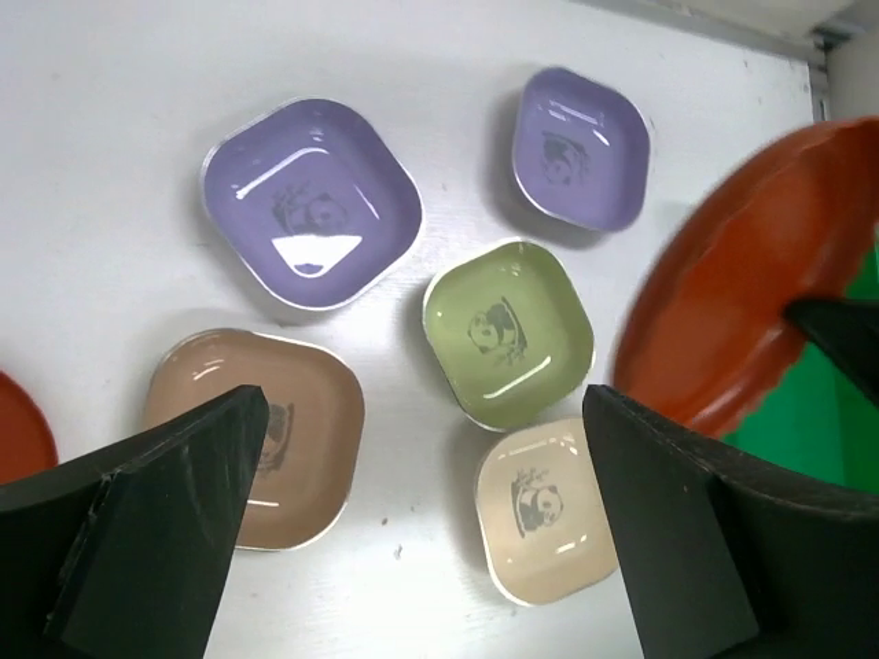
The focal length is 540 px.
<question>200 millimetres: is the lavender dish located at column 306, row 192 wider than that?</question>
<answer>Nope</answer>
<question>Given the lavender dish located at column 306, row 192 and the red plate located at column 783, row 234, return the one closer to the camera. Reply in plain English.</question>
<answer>That's the red plate.</answer>
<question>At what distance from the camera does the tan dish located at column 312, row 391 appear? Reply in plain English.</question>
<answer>About 409 millimetres.</answer>
